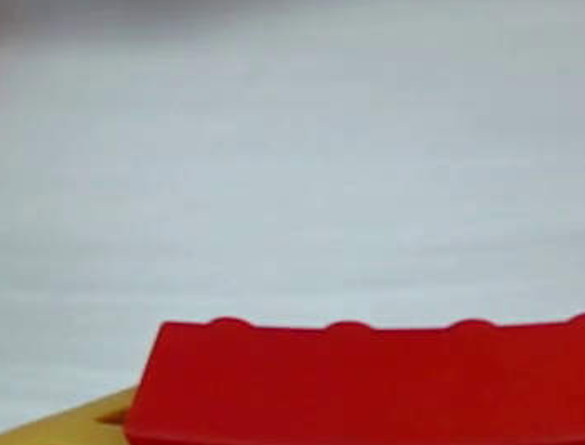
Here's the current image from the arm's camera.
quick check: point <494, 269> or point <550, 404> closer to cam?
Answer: Point <550, 404>.
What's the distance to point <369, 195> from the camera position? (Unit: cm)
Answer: 17.5cm.
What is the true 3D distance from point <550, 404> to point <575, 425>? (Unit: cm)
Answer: 0.4cm.
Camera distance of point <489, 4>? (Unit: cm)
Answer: 15.7cm.
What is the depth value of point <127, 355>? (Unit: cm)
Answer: 18.7cm.
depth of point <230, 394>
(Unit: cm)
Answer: 7.5cm.
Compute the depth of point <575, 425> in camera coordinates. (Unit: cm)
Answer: 6.4cm.
